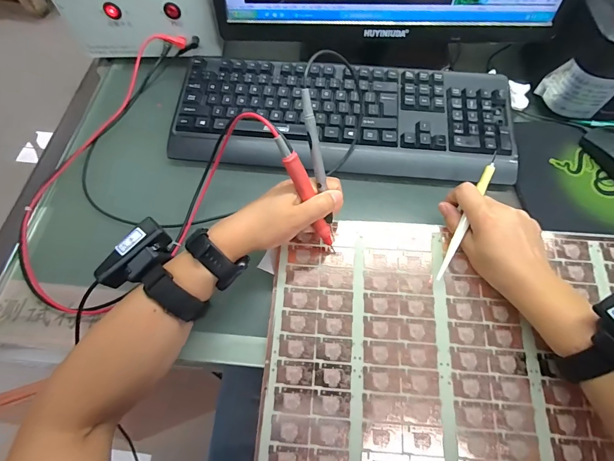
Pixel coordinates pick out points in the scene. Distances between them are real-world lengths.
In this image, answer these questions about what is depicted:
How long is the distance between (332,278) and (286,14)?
0.34 meters

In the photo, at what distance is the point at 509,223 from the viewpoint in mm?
324

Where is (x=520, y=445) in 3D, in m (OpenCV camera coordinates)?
(0.195, 0.195, 0.307)

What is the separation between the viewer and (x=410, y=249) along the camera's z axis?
37.2 centimetres

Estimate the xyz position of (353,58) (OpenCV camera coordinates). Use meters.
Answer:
(0.080, -0.292, 0.573)

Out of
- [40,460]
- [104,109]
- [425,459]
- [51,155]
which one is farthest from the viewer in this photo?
[104,109]

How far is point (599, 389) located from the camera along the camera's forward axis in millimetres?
272

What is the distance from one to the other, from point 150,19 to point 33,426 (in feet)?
1.61

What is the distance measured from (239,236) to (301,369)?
5.63 inches

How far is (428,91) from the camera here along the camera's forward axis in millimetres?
444

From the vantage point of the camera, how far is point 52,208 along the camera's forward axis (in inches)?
16.21

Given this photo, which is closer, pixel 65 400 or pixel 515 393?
pixel 65 400

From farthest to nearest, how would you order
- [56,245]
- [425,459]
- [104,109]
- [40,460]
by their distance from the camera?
[104,109] → [56,245] → [425,459] → [40,460]

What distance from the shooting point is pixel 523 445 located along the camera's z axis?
0.31 m

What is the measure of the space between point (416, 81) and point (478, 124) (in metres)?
0.10

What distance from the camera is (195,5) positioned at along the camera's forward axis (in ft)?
1.51

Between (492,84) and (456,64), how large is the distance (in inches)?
3.82

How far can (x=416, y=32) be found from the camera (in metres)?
0.62

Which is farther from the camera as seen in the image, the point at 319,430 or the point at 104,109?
the point at 104,109

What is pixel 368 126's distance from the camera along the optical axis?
1.388ft

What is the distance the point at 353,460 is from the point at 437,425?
8.3 cm

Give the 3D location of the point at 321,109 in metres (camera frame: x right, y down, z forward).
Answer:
(0.018, -0.157, 0.437)

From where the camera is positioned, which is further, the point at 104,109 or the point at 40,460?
the point at 104,109
